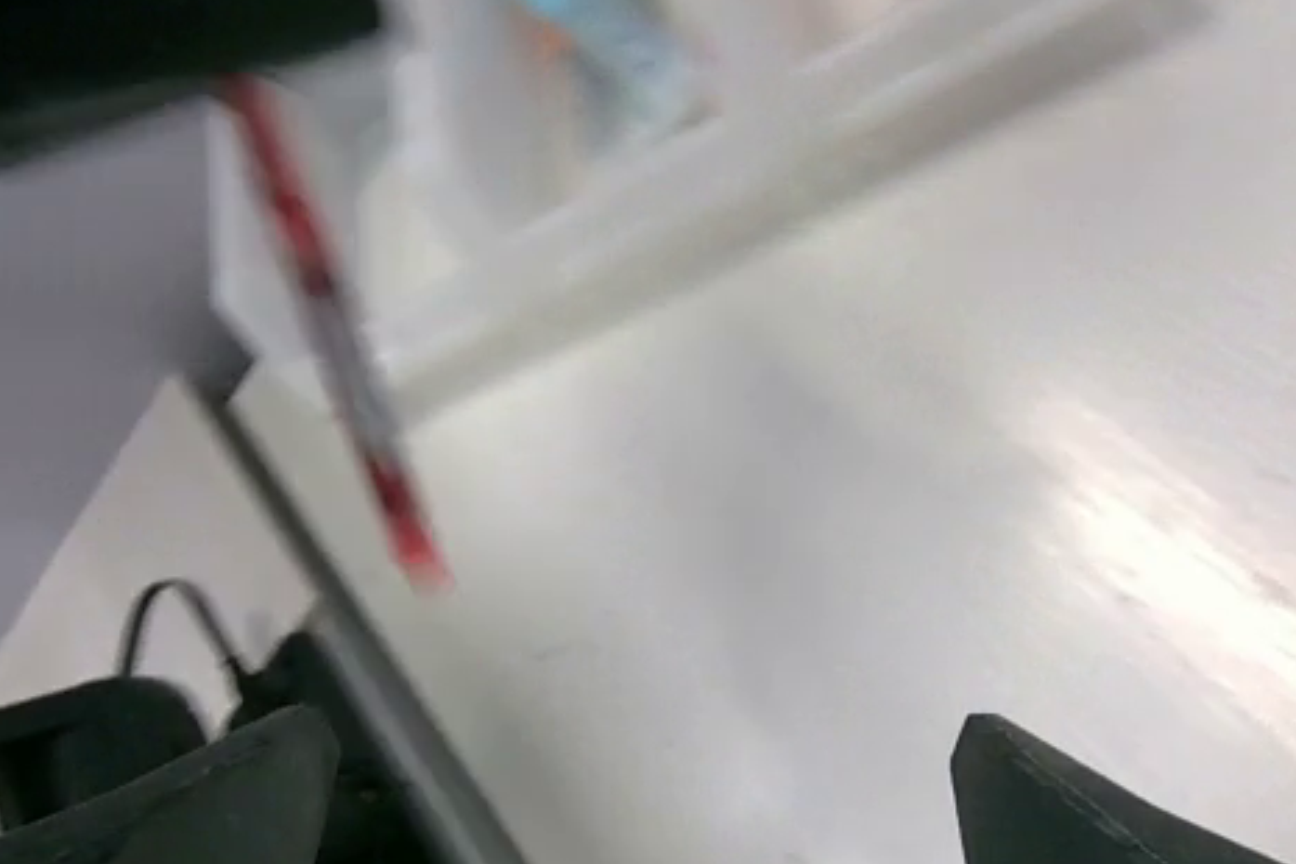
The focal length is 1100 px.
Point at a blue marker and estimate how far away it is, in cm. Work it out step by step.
Pixel: (614, 34)
Endpoints: (577, 54), (634, 1)
Size in pixels = √((634 − 577)² + (54 − 1)²) = 78 px
Actual size ≈ 2.9 cm
Depth = focal length × actual size ÷ size in pixels = 1100 × 2.9 ÷ 78 = 40.9 cm
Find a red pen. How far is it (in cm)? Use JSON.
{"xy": [324, 294], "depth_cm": 21.7}
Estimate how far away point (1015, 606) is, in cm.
32.5
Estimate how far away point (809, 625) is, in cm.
36.1
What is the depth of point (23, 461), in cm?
57.4
